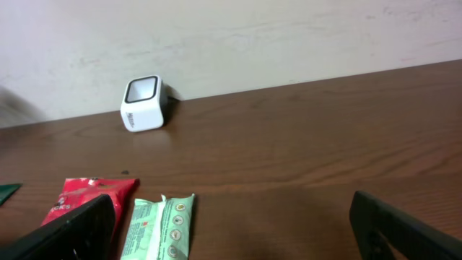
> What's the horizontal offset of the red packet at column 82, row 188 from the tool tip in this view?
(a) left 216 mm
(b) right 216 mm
a
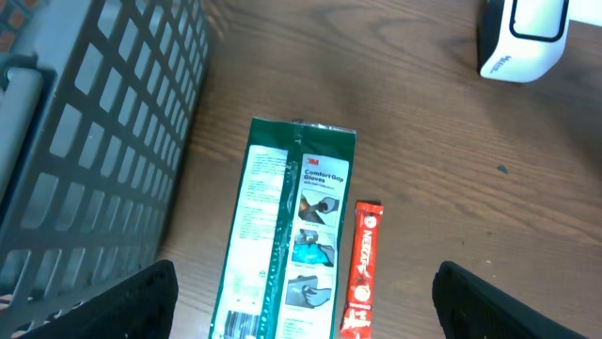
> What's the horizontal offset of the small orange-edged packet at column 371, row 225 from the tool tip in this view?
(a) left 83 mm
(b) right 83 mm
b
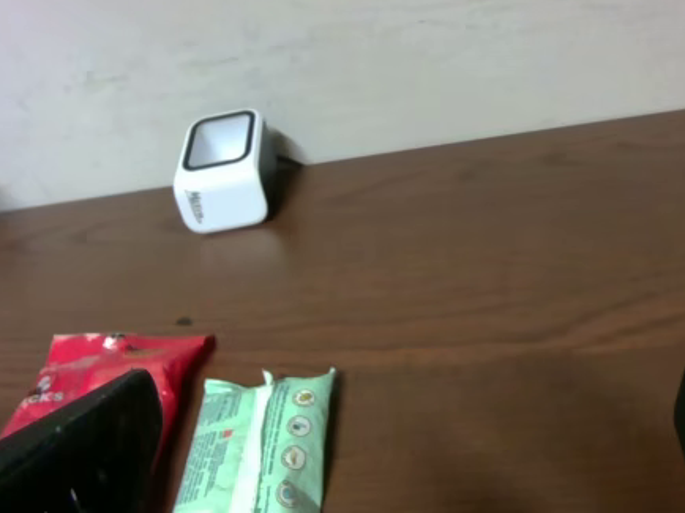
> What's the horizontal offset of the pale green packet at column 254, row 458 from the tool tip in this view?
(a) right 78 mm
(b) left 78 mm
b
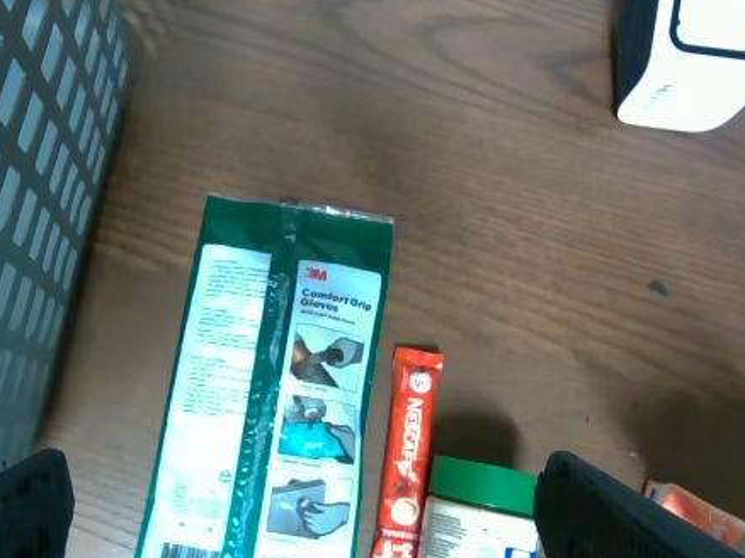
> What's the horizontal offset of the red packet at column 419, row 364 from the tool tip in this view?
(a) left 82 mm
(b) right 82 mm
b
